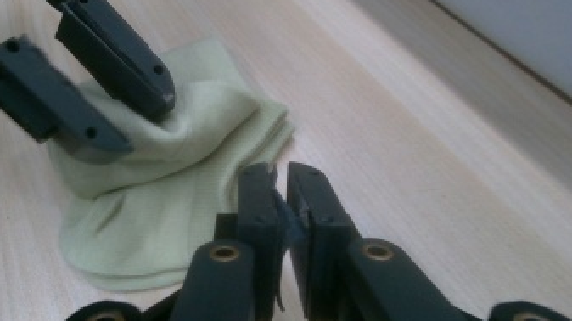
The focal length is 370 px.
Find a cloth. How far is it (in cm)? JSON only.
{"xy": [153, 197], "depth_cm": 14.3}
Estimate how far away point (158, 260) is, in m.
0.12
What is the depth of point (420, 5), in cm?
18.8
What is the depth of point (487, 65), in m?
0.16
